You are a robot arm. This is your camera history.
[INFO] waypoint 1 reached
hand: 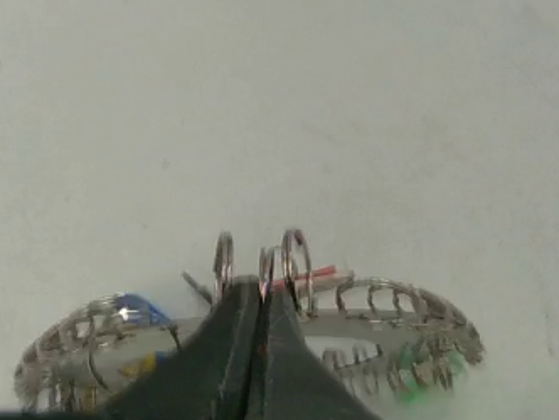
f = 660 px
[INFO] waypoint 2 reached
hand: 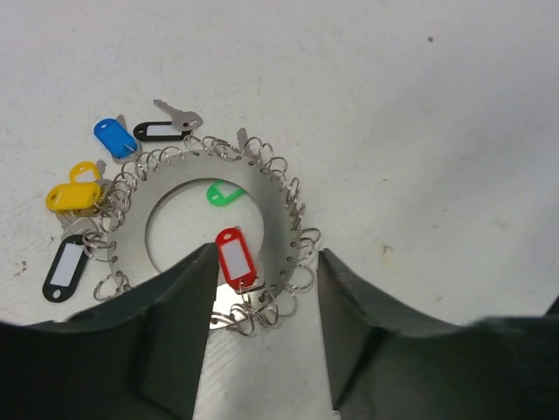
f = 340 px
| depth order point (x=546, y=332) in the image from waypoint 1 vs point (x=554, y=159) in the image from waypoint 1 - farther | point (x=554, y=159) in the image from waypoint 1 |
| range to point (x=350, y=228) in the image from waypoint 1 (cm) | 34.2 |
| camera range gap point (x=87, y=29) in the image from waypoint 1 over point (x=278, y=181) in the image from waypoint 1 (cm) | 5.7 |
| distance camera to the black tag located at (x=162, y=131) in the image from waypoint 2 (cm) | 29.8 |
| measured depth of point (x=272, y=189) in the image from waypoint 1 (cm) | 35.4 |
